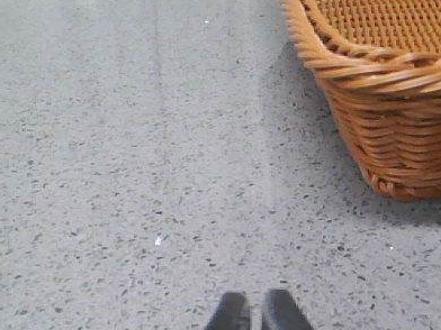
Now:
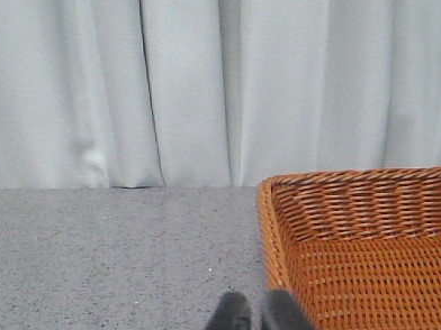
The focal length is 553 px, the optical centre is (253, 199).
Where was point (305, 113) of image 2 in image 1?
out of view
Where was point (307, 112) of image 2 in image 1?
out of view
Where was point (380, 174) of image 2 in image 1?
out of view
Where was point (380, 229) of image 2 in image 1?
out of view
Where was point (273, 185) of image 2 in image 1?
out of view
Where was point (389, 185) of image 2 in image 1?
out of view
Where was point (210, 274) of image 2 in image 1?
[208, 25]
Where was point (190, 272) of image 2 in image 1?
[185, 23]
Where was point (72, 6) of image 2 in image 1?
out of view
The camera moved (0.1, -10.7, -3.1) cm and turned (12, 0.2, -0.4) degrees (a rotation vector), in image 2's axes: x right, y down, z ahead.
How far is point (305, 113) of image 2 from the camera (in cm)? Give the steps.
Same point in image 1: out of view, so can't triangulate
Depth by eye ≈ 62.2 cm
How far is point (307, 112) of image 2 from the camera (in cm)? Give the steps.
Same point in image 1: out of view, so can't triangulate
Depth by eye ≈ 62.1 cm
